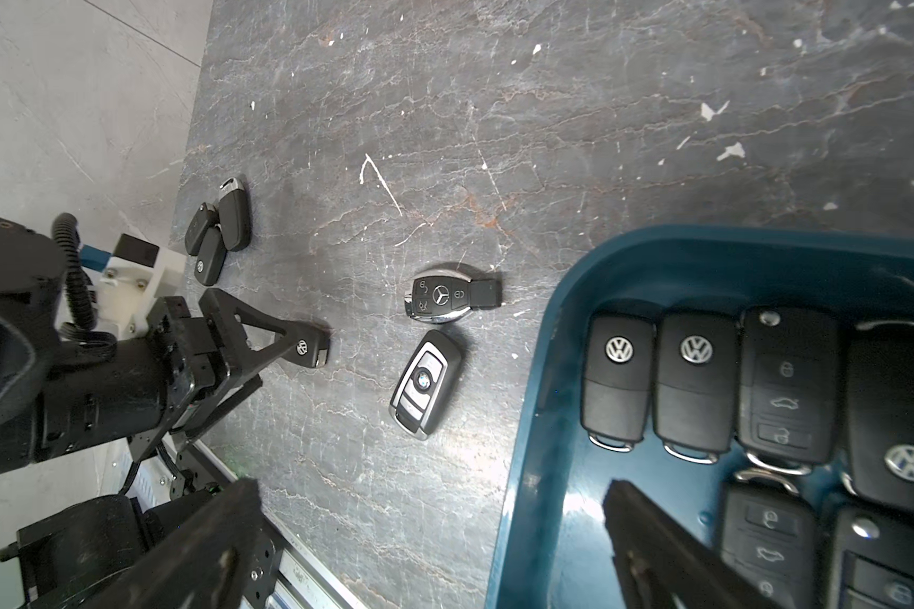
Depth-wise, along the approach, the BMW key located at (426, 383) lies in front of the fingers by 133 mm.
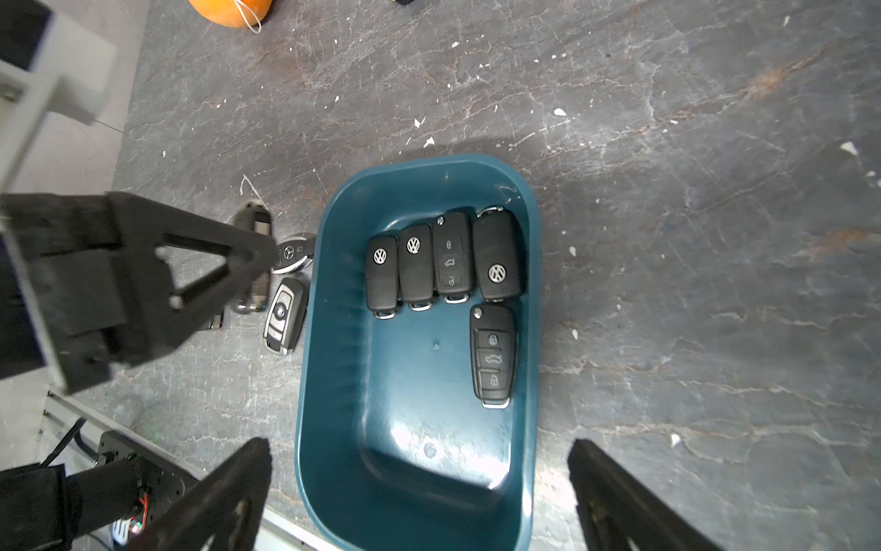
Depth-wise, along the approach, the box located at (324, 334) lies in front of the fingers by 138 mm.
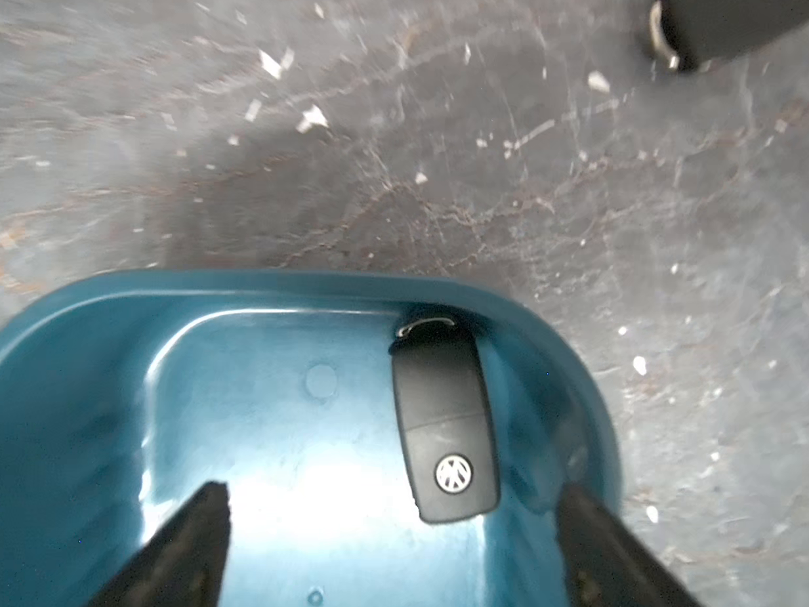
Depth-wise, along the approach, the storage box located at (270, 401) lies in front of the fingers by 62 mm.
